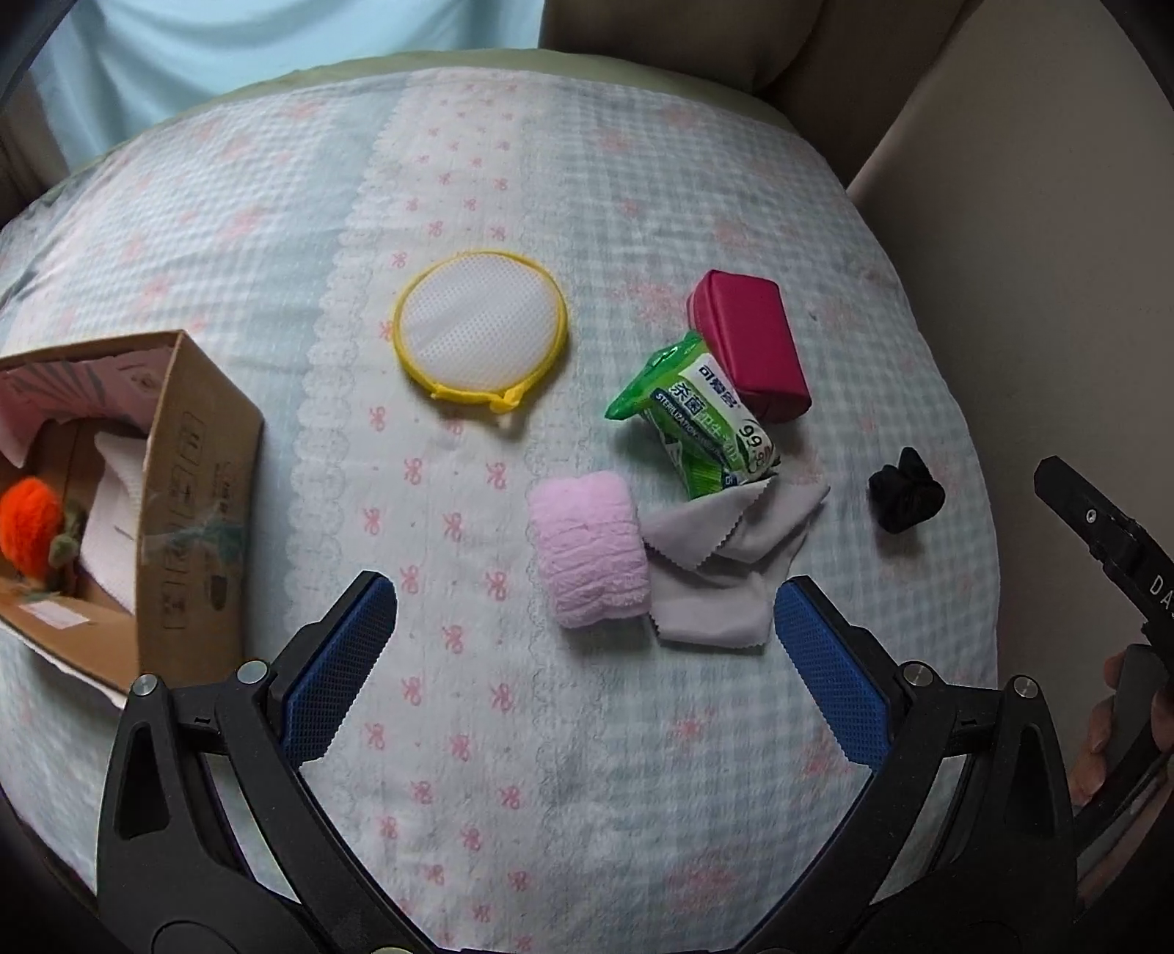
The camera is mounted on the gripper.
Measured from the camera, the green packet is 0.23 m away.
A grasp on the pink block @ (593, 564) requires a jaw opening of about 0.05 m.
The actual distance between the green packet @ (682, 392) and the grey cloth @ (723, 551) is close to 0.09 m.
